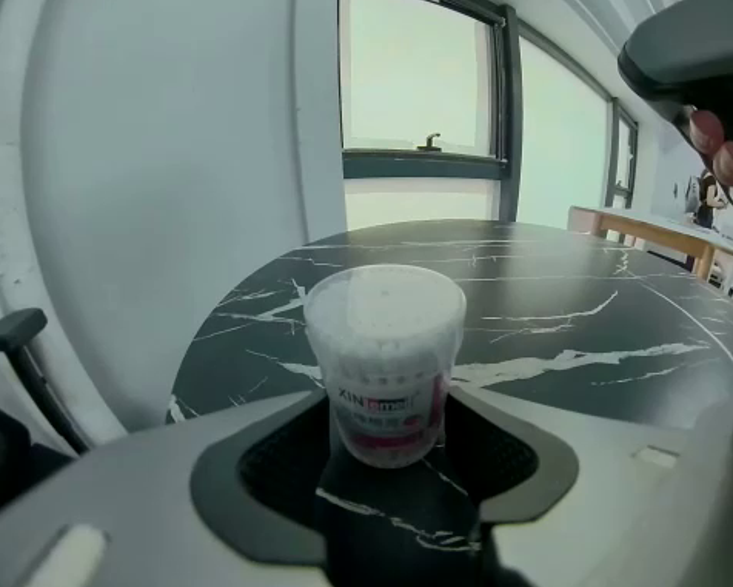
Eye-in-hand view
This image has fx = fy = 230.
* **range to the cotton swab container seen at (385, 359) (meters):** 0.076
* **closer one (the black marble table seen at (589, 307), the point at (319, 161)):** black marble table seen at (589, 307)
* **the point at (242, 130) observed depth (meters):** 0.375
* **d(the cotton swab container seen at (385, 359), the black marble table seen at (589, 307)) (meters):** 0.237
* **the point at (242, 130) / the point at (382, 379) distance (meters):** 0.527
* **the point at (581, 409) range from camera (meters):** 0.093
